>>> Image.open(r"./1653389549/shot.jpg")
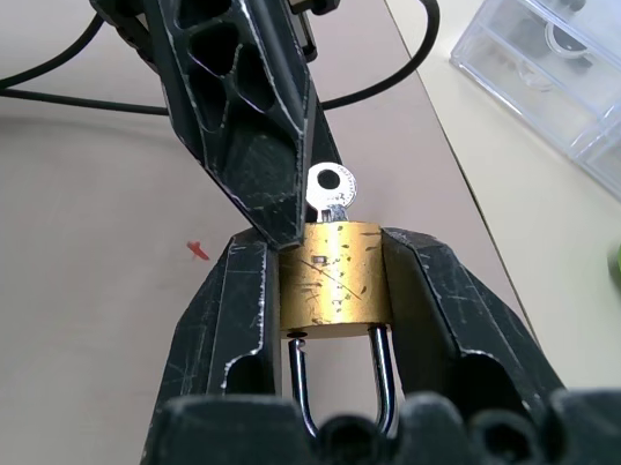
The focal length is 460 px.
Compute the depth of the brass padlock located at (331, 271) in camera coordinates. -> 0.094 m
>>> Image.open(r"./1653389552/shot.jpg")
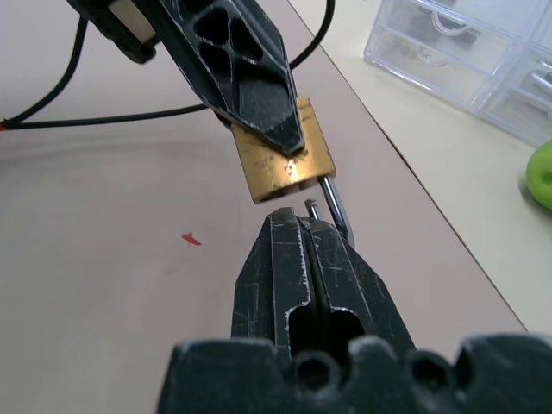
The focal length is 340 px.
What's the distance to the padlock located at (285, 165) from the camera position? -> 0.097 m
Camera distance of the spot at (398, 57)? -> 0.408 m
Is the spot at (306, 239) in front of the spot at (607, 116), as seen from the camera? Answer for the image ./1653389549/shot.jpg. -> yes
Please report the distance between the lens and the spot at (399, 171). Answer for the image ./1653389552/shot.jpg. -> 0.322 m
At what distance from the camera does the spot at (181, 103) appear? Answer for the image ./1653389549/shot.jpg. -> 0.081 m
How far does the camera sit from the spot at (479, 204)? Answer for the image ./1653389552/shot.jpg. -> 0.311 m
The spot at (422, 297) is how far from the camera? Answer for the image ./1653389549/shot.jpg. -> 0.075 m
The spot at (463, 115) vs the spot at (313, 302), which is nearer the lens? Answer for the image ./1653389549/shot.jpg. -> the spot at (313, 302)
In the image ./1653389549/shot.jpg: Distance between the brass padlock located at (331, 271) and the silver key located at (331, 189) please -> 0.023 m
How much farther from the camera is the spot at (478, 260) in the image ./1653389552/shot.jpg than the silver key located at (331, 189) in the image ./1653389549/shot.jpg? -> 0.165 m
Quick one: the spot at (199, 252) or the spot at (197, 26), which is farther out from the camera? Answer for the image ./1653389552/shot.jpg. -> the spot at (199, 252)
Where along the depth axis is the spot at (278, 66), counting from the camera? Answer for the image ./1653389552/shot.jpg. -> 0.092 m
